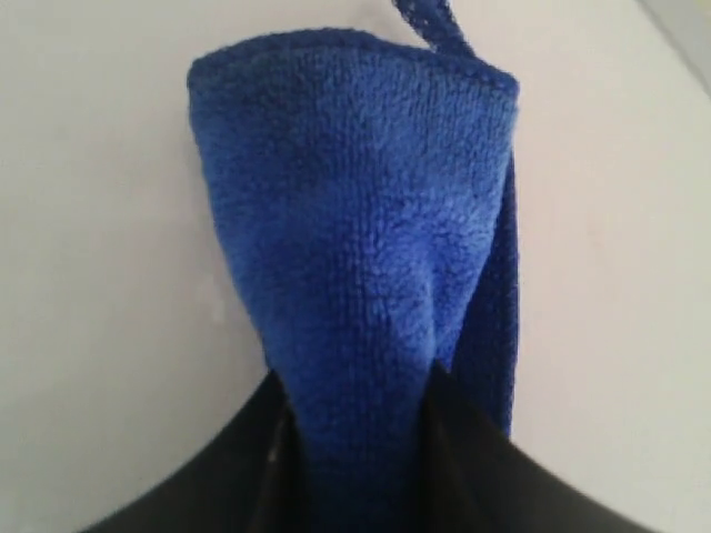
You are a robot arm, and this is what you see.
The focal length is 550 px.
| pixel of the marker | not in the image |
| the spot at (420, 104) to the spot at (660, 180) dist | 115 mm |
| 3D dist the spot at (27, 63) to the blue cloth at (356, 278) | 93 mm |
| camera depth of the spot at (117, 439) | 128 mm |
